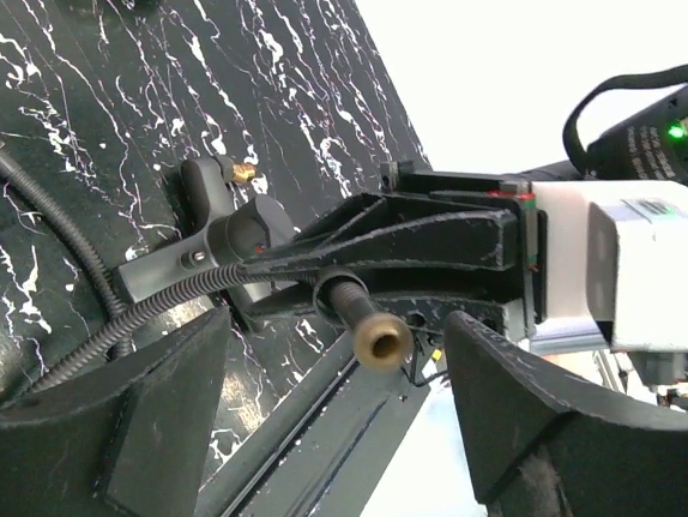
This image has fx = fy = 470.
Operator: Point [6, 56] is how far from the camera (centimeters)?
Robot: ~35.2 cm
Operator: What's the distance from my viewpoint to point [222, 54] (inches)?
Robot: ~20.5 in
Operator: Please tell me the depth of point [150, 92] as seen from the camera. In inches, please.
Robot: ~17.4 in
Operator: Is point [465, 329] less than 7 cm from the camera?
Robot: no
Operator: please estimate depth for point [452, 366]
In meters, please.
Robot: ~0.138 m
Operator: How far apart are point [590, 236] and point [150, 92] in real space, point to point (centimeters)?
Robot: ~41.4 cm
